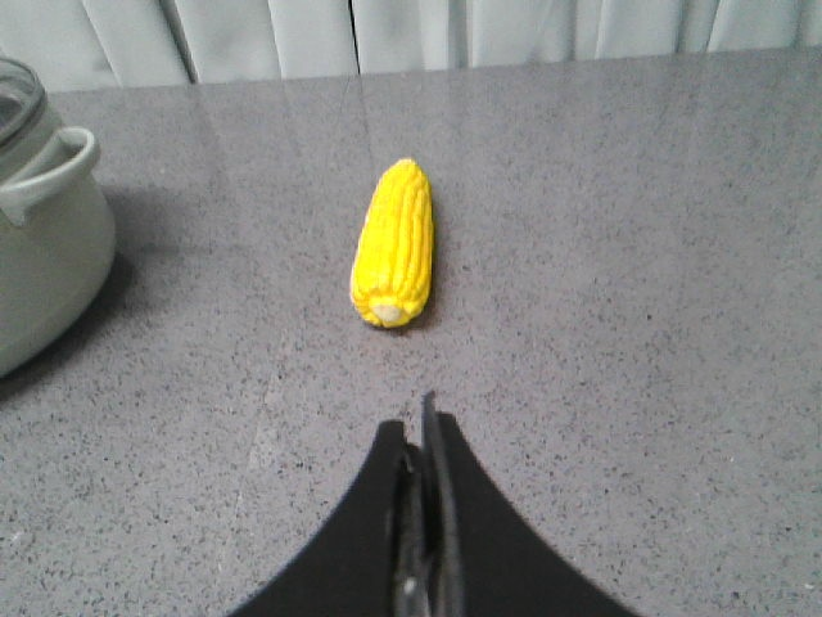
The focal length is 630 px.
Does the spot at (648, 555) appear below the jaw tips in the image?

yes

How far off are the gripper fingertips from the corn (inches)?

11.3 in

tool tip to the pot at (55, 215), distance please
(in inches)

13.8 in

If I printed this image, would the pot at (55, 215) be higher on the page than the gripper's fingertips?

yes

